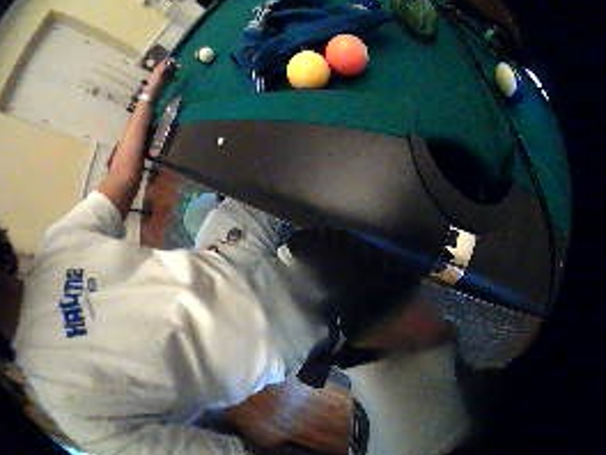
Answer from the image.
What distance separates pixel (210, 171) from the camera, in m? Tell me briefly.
Pixel (210, 171) has a depth from the camera of 0.224 m.

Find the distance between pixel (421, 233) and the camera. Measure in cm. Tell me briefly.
The z-distance from the camera to pixel (421, 233) is 13.2 cm.

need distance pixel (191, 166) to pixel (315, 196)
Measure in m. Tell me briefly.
A straight line from pixel (191, 166) to pixel (315, 196) would be 0.223 m long.

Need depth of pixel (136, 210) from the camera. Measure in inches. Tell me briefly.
Pixel (136, 210) sits 67.6 in from the camera.

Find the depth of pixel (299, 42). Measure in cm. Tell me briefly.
From the lens, pixel (299, 42) is about 16.9 cm away.

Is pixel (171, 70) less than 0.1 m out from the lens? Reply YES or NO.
NO

